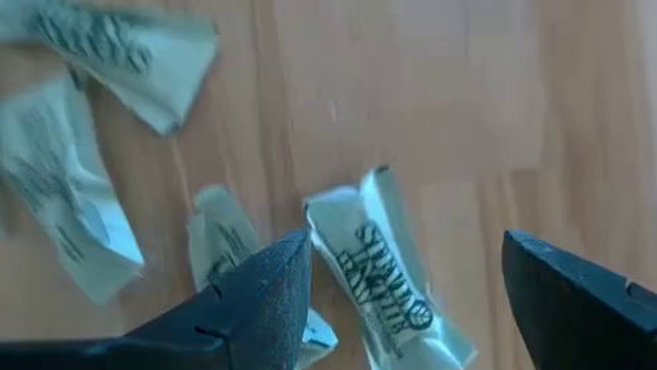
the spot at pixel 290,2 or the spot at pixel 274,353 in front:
spot at pixel 274,353
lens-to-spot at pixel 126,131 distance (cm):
12.5
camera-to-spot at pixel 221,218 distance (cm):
12.1
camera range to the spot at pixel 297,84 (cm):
12.6
